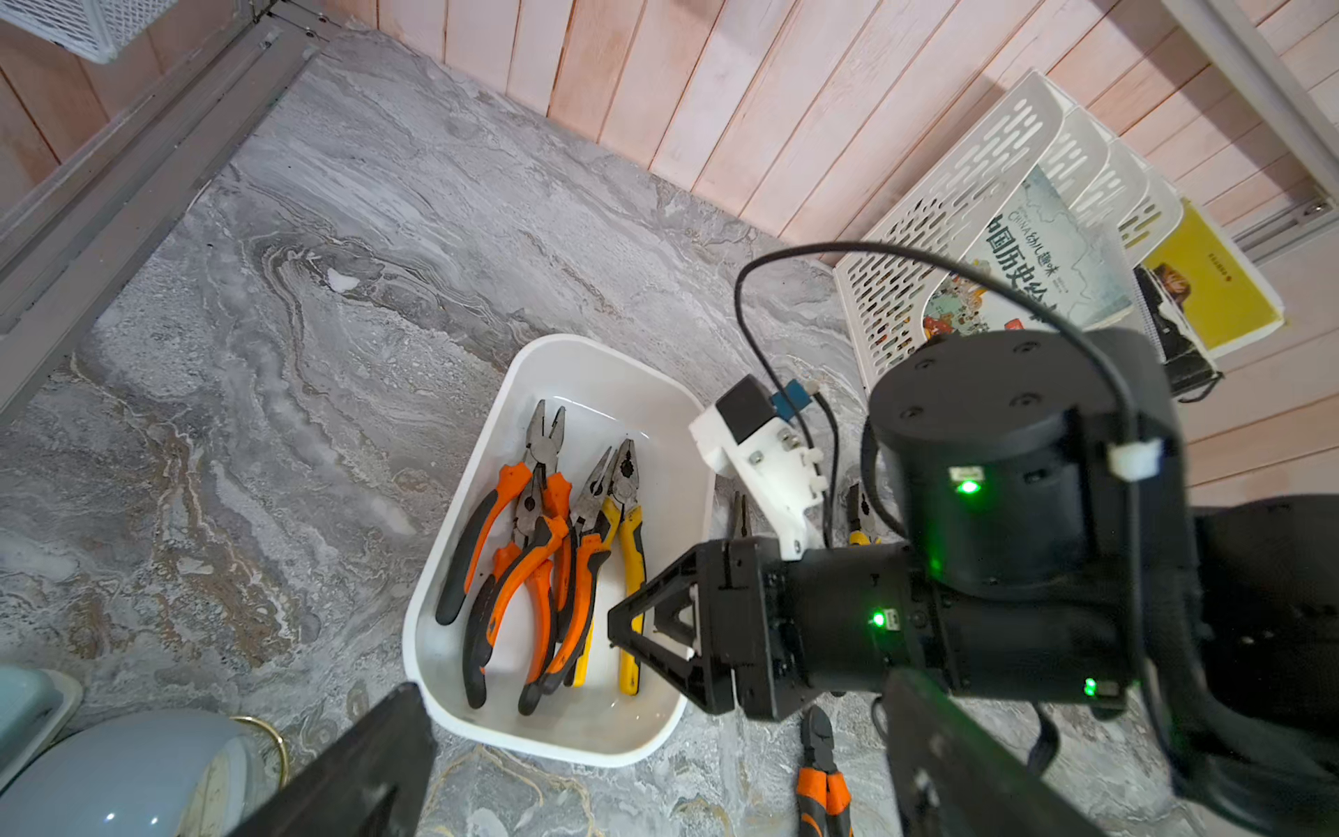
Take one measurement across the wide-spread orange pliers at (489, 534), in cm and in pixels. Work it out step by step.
Actual span ≈ 16.2 cm
Edge pixels: (437, 622), (564, 409)
Apparent span = √((564 - 437)² + (622 - 409)²) = 248 px
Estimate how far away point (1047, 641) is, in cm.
13.4
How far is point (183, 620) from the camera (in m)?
0.245
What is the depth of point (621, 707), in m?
0.308
